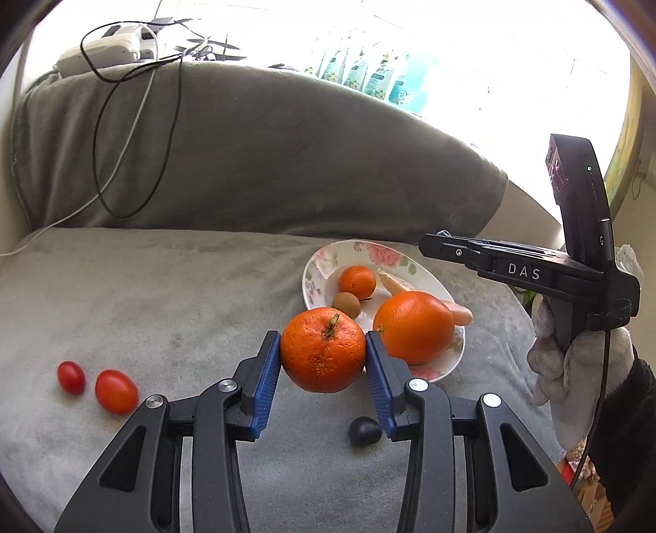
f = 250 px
depth to pixel [476, 144] = 47.2in.
pixel [283, 224]/pixel [385, 127] farther from lens = Pixel [283, 224].
dist pixel [440, 83] to pixel [283, 224] = 49.9in.
